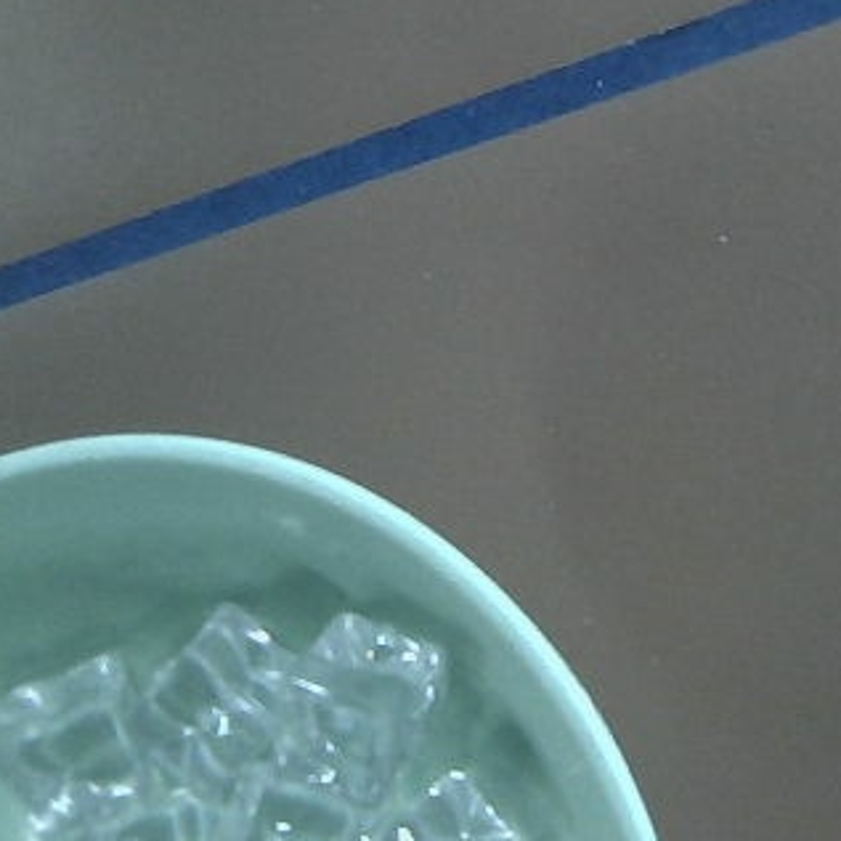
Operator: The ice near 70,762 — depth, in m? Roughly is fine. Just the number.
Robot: 0.20
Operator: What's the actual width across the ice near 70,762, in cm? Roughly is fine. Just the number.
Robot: 2
